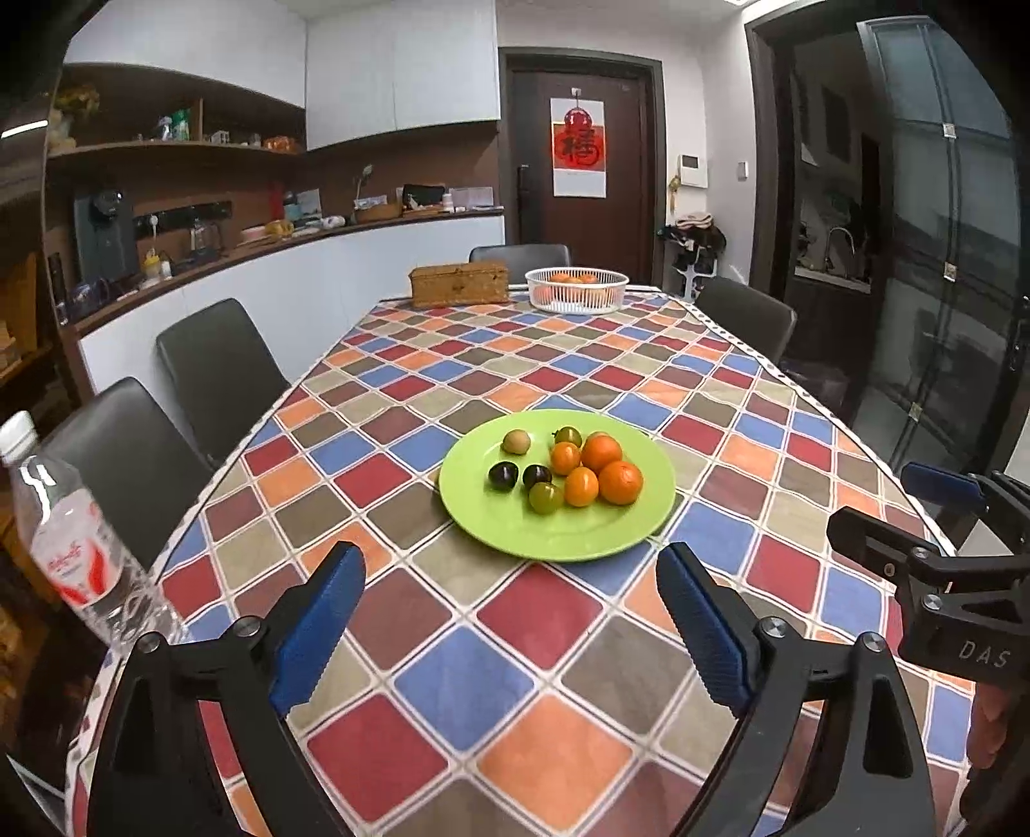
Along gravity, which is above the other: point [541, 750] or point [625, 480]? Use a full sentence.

The one that's higher is point [625, 480].

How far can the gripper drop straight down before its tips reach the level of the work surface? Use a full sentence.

The fingertips are 14.6 centimetres off the work surface.

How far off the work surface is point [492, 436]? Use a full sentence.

Point [492, 436] is 1.7 centimetres above the work surface.

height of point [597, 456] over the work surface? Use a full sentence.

Relative to the work surface, the height of point [597, 456] is 3.1 centimetres.

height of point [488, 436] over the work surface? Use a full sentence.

Point [488, 436] is 1.8 centimetres above the work surface.

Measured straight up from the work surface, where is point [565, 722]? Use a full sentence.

Point [565, 722] is 0.0 centimetres above the work surface.

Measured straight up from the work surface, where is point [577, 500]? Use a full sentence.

Measured up from the work surface, point [577, 500] is at 1.8 centimetres.

